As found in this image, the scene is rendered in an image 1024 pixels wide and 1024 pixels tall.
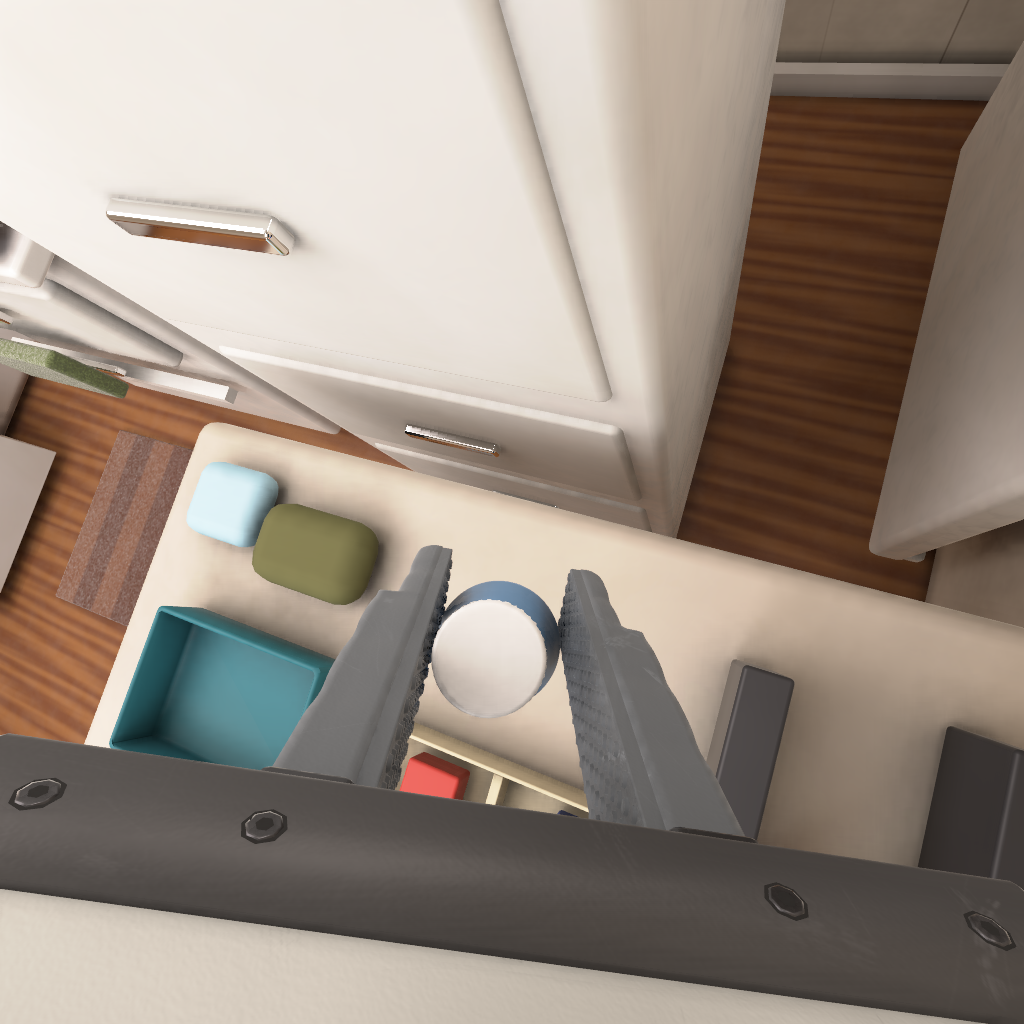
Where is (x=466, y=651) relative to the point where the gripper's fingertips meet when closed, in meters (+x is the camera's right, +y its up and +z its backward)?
(-0.008, -0.004, 0.075)

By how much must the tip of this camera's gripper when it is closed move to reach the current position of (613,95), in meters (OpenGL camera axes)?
(0.038, 0.175, -0.005)

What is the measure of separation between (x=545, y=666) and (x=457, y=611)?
0.076 feet

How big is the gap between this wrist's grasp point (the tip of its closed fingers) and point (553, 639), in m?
0.029

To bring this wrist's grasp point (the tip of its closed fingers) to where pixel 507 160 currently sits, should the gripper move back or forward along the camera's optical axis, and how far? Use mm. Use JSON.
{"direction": "forward", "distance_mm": 40}

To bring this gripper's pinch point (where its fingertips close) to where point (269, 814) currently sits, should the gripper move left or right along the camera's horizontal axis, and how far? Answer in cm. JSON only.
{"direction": "left", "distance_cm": 2.5}

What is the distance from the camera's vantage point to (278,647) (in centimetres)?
50.9

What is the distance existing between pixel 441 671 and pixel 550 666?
0.060 meters

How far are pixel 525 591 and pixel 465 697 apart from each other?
6.6cm

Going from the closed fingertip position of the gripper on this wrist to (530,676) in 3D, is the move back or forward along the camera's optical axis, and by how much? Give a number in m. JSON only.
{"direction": "back", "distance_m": 0.076}

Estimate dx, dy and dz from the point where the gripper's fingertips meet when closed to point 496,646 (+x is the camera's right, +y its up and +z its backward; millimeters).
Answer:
(-1, -3, 75)

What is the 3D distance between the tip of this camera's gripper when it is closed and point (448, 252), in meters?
0.217

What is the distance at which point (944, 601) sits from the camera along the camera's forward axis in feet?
3.494

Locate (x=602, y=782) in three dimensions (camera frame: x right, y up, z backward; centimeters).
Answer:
(1.8, -5.3, -11.7)

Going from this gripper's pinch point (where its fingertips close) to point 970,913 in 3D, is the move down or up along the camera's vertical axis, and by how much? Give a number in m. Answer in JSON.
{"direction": "down", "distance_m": 0.020}

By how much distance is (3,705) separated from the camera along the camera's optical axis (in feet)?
5.650

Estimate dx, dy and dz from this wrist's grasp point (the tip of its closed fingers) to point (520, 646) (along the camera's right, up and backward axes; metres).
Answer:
(0.004, -0.003, 0.075)

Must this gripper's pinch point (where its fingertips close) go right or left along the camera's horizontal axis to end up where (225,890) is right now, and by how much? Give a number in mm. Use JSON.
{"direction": "left", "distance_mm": 25}

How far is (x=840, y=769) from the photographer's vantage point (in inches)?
16.29

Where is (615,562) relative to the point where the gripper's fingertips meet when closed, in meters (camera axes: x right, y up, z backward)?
(0.086, -0.014, -0.277)
